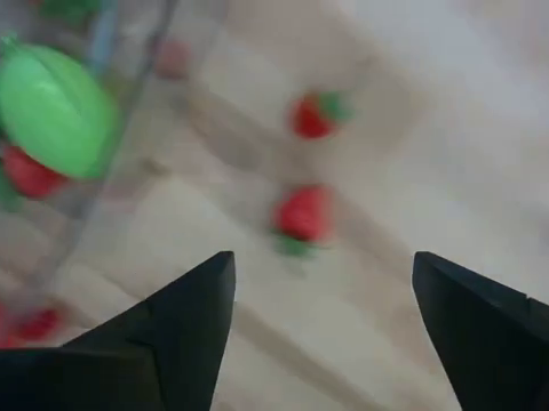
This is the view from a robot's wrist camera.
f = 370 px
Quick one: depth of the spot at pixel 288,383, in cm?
26.5 cm.
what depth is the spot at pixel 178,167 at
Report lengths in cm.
23.2 cm.
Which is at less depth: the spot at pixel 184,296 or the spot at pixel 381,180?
The spot at pixel 184,296.
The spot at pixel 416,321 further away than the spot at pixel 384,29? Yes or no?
Yes.
